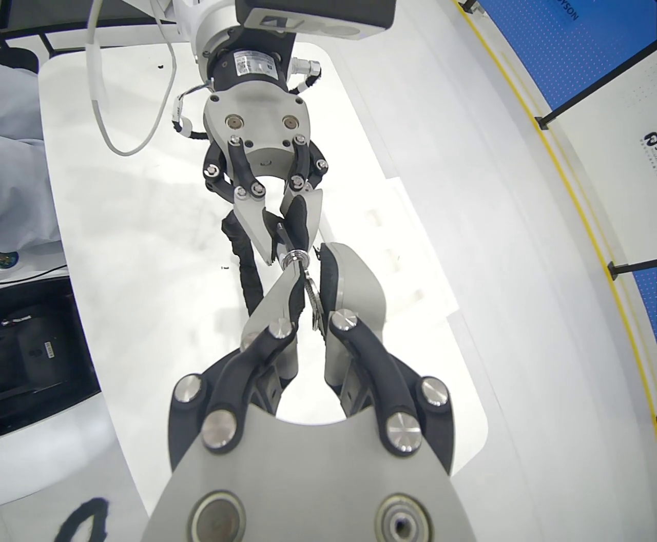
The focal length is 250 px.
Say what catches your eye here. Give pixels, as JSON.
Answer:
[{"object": "silver key", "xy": [313, 299]}]

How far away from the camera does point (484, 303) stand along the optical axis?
137.5cm

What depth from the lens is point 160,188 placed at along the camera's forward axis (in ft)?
1.328

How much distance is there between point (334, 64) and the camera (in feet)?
4.744

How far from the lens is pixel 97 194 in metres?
0.371

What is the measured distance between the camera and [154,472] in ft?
1.033

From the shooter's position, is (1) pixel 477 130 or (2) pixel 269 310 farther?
(1) pixel 477 130

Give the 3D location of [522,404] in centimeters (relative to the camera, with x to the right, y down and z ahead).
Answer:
(115.7, 82.9, 128.0)

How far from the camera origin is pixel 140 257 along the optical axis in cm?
37.4

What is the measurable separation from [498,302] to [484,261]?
254 mm

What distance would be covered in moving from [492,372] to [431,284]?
121.2 centimetres

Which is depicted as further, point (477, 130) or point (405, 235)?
point (477, 130)

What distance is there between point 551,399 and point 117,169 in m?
2.242

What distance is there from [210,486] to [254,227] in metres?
0.141

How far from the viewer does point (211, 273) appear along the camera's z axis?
402 mm

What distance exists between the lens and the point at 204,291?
392mm

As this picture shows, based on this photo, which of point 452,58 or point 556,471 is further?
point 452,58

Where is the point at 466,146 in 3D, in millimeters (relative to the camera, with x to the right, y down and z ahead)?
(1029, -785, 1649)
